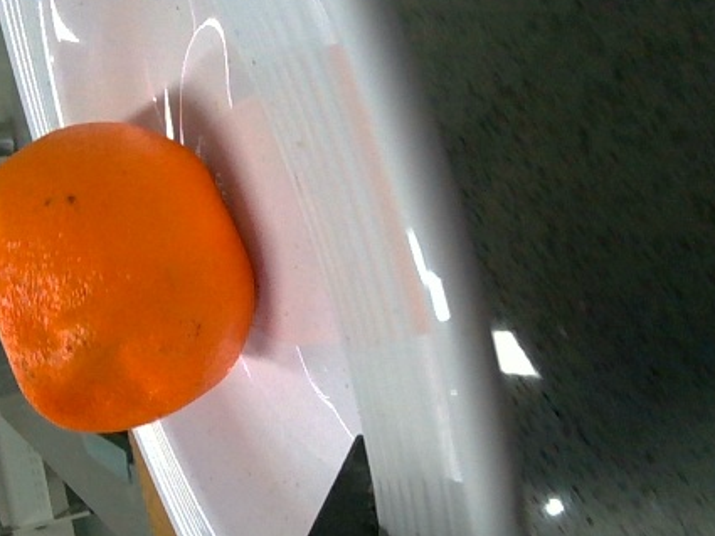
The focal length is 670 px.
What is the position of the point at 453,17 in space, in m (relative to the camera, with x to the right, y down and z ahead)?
(0.029, -0.075, 0.206)

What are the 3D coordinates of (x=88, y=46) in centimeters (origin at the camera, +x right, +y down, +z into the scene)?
(-7.4, -6.1, 18.4)

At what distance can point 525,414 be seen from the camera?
21.0 cm

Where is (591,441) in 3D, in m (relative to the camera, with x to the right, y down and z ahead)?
(0.067, 0.050, 0.191)

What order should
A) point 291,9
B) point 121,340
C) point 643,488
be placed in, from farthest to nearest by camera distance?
point 643,488 > point 121,340 > point 291,9

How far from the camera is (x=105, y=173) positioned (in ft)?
0.47

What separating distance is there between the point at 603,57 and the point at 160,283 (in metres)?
0.12

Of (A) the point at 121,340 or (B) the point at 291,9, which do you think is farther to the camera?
(A) the point at 121,340

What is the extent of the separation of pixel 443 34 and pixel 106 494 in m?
0.69

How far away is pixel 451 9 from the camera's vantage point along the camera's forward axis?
206mm

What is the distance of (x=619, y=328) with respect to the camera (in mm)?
176

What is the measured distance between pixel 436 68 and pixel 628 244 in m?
0.09

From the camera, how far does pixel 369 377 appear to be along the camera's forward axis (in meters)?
0.07

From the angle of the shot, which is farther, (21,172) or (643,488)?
(643,488)

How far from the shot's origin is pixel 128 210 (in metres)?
0.14

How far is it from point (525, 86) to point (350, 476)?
13.6 centimetres

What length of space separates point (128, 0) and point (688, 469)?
0.18 metres

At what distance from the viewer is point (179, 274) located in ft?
0.47

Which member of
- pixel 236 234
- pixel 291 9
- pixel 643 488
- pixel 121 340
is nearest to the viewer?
pixel 291 9

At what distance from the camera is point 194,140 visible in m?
0.16

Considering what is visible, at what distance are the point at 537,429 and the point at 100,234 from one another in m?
0.14

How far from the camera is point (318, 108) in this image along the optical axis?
0.06 m

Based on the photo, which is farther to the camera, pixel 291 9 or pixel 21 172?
pixel 21 172
